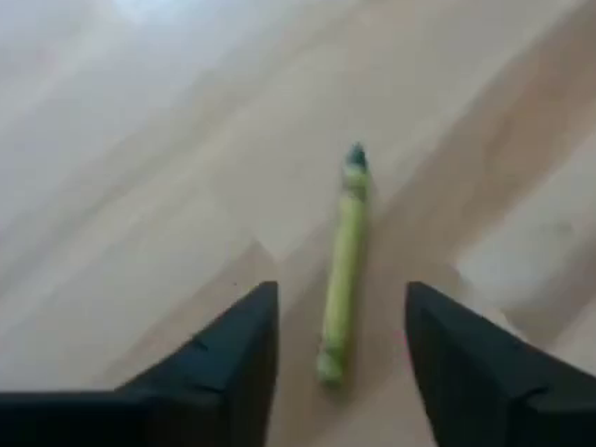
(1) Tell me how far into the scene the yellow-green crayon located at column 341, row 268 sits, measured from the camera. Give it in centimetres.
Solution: Around 16.6 centimetres
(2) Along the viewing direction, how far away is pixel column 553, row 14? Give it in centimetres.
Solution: Around 19.5 centimetres
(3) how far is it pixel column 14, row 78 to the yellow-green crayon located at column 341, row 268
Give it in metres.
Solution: Around 0.175 metres
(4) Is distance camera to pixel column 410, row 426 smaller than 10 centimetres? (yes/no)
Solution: No
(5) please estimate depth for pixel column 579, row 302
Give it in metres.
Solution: Around 0.154 metres
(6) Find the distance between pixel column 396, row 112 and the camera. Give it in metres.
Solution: Around 0.186 metres
